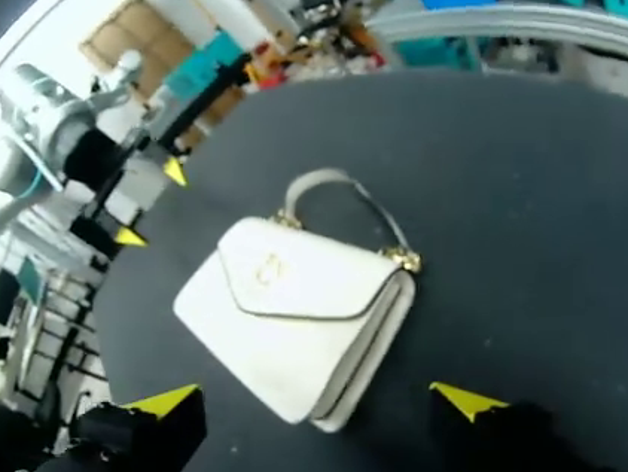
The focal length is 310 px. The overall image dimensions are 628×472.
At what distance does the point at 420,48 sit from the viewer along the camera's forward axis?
5.700 ft

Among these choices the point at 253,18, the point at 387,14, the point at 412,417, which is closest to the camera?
the point at 412,417

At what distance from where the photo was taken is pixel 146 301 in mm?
464

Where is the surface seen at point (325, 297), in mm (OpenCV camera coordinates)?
(8, 42, 216)

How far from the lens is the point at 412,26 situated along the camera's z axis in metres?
0.685

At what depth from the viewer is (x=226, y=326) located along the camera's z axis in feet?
0.809

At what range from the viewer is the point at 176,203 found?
616mm

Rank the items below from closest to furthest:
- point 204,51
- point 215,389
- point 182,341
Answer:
point 215,389 → point 182,341 → point 204,51

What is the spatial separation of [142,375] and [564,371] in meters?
0.477

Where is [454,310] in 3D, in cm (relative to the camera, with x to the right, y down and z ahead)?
(10.5, 5.3, 21.4)

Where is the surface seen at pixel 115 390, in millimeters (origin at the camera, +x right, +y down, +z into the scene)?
(-316, 233, 381)

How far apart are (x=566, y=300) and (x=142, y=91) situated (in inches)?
131.13

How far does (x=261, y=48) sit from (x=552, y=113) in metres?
3.619

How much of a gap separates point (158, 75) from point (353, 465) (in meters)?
3.350

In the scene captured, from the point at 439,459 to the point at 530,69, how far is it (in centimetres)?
116.2

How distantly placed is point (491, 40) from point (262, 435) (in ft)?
4.824

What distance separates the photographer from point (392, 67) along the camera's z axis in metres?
0.858

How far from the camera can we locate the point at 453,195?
0.272m

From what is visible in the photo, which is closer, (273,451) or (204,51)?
(273,451)

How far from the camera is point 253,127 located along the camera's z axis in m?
0.617

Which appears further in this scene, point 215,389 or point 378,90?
point 378,90

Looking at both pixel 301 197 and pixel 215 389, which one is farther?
pixel 301 197

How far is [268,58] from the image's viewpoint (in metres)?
3.196
